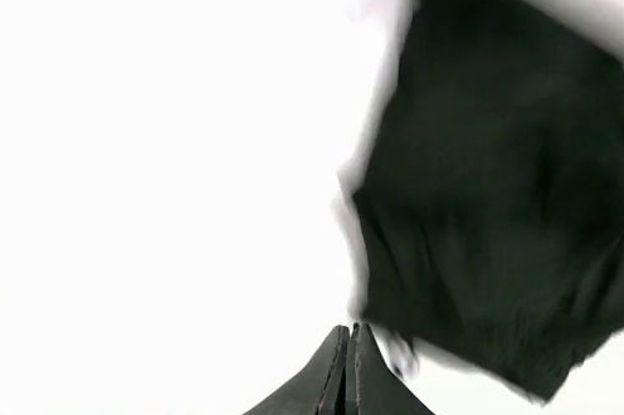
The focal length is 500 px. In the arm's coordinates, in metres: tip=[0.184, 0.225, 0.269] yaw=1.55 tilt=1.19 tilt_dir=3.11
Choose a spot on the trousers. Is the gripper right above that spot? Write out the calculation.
Trousers: at (531, 216)
Going straight down, the gripper lands at: (356, 396)
Gap right in the picture ~ 0.149 m
Gap up in the picture ~ 0.144 m
Picture right, in the arm's axes = (cos(yaw), sin(yaw)) = (cos(1.55), sin(1.55)) = (0.021, 1.000)
Picture up, in the arm's axes = (-sin(yaw), cos(yaw)) = (-1.000, 0.021)
Move = gap right * picture right + gap up * picture up = 0.149 * (0.021, 1.000) + 0.144 * (-1.000, 0.021) = (-0.141, 0.152) m
Goal = tip + move = (0.184, 0.225) + (-0.141, 0.152) = (0.043, 0.377) m
Length of the move = sqrt((-0.141)**2 + 0.152**2) = 0.207 m
Lined up (within 0.02 m)? 0.207 >= 0.02, so no
